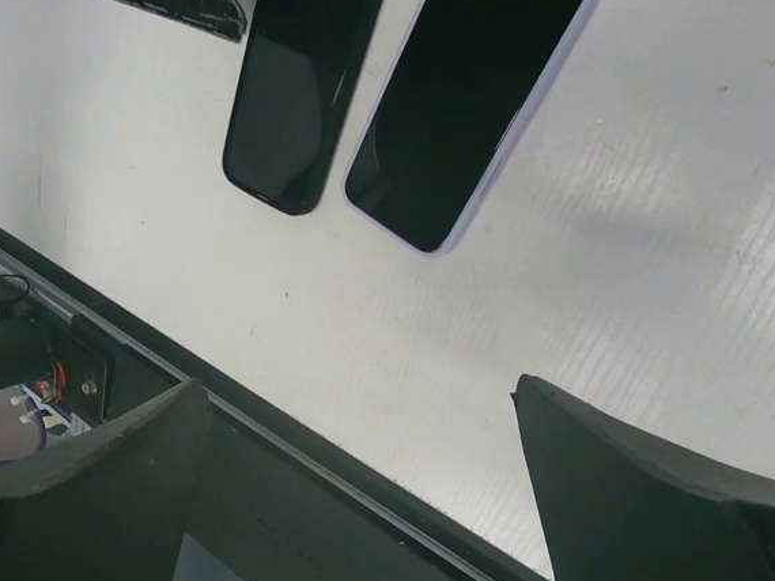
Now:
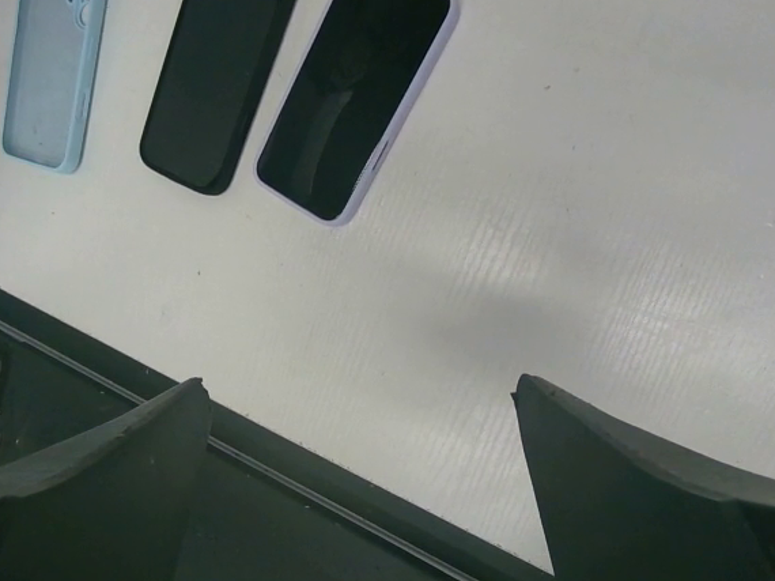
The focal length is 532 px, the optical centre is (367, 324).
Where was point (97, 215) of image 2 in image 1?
[183, 227]
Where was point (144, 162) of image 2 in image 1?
[227, 177]
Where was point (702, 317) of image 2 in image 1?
out of view
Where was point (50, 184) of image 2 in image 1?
[138, 193]
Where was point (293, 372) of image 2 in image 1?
[386, 407]
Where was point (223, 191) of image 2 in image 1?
[310, 210]
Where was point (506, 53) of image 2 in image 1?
[664, 45]
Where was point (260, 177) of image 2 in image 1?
[349, 198]
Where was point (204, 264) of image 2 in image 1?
[292, 286]
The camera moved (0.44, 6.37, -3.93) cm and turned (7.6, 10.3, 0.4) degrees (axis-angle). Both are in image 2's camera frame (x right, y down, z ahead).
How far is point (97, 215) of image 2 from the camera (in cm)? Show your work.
Same point in image 1: (183, 227)
Lens distortion: small
Without the rotation = (183, 227) rotated by (-7.6, -10.3, -0.4) degrees = (71, 295)
Disparity in y = 295 - 215 = 80 px
Pixels from centre = 295 - 324 = -29 px
Depth = (focal length · move down - pixels from centre · move ahead) / disparity = (532 · 6.37 - (-29) · (-3.93)) / 80 = (3388.84 - 113.97) / 80 = 3274.87 / 80 = 40.9 cm
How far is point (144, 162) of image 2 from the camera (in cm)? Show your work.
Same point in image 1: (227, 177)
Lens distortion: small
Without the rotation = (227, 177) rotated by (-7.6, -10.3, -0.4) degrees = (123, 245)
Disparity in y = 245 - 162 = 83 px
Pixels from centre = 245 - 324 = -79 px
Depth = (focal length · move down - pixels from centre · move ahead) / disparity = (532 · 6.37 - (-79) · (-3.93)) / 83 = (3388.84 - 310.47) / 83 = 3078.37 / 83 = 37.1 cm
